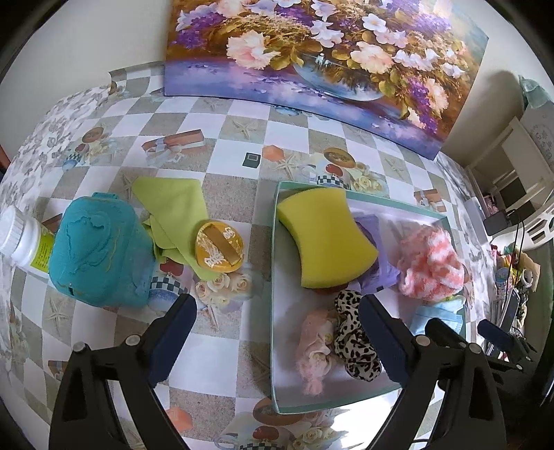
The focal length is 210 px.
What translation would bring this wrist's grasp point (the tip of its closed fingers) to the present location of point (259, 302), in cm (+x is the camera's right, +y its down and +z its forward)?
(-1.6, 3.0, 7.2)

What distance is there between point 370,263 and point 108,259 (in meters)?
0.207

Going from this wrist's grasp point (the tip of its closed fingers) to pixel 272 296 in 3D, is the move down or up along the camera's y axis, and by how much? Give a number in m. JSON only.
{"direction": "down", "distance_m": 0.020}

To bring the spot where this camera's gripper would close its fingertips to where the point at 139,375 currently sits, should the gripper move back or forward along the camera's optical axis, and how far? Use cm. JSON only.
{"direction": "back", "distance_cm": 8.1}

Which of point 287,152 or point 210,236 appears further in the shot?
point 287,152

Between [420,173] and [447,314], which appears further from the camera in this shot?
[420,173]

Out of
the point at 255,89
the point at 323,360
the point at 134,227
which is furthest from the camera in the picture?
the point at 255,89

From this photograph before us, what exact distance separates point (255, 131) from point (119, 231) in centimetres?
24.2

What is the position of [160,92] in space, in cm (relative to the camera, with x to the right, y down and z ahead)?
(-22.8, -28.6, 30.1)

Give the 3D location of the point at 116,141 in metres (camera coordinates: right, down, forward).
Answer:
(-0.254, -0.154, 0.241)

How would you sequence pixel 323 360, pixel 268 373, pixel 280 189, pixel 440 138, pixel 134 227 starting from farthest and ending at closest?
pixel 440 138 > pixel 280 189 > pixel 268 373 > pixel 323 360 > pixel 134 227

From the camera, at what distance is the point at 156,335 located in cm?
7.3

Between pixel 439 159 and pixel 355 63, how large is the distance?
0.335 meters

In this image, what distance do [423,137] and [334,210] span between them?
0.349 meters

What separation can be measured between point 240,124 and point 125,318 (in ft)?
0.991

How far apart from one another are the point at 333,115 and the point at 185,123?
0.258m

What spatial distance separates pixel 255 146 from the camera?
0.904 ft

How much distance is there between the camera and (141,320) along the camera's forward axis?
170 millimetres

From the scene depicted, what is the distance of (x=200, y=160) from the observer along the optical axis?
0.252 m

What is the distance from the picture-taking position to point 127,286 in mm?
126

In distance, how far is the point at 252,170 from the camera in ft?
0.851

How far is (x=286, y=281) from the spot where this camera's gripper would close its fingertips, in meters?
0.082

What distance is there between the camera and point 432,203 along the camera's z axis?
31.6 cm

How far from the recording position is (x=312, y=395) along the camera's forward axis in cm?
16.9

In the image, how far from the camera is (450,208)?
0.329 metres

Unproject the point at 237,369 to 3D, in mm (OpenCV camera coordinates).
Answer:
(-37, 127, 172)

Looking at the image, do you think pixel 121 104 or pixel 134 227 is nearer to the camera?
pixel 134 227
